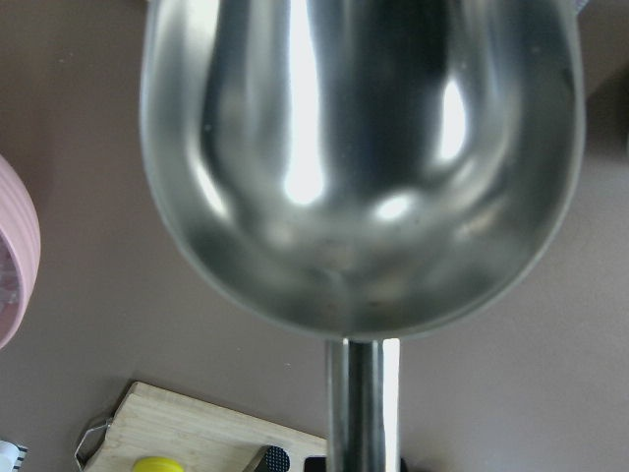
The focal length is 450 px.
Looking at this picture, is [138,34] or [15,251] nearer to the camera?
[15,251]

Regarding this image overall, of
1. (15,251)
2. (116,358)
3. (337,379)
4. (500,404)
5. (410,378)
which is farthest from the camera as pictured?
(500,404)

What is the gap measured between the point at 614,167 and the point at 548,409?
31.6cm

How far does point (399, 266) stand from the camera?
0.13 metres

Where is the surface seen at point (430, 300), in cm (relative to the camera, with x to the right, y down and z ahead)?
(3.3, 1.9, 12.8)

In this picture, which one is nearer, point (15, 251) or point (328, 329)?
point (328, 329)

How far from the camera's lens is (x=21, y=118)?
0.32 metres

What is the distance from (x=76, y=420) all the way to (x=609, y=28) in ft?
2.01

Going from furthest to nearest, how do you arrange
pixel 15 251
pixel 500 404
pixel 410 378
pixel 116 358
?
pixel 500 404 → pixel 410 378 → pixel 116 358 → pixel 15 251

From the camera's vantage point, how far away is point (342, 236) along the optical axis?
5.19 inches

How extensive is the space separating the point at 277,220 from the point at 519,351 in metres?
0.44

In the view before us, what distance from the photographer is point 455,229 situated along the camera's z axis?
134mm

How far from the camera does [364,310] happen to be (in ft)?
0.40

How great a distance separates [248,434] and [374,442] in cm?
44.0

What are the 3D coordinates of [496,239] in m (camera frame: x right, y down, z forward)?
(0.054, 0.001, 0.135)

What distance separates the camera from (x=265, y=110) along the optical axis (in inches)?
5.24

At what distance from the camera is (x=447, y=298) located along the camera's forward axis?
0.13m

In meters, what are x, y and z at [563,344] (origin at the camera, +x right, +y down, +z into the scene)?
(0.265, 0.118, 0.486)

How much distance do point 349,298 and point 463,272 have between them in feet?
0.11

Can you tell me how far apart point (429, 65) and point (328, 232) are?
0.06 meters

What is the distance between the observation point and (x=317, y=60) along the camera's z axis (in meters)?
0.13

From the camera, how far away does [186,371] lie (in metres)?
0.47

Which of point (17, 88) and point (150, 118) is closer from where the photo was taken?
point (150, 118)
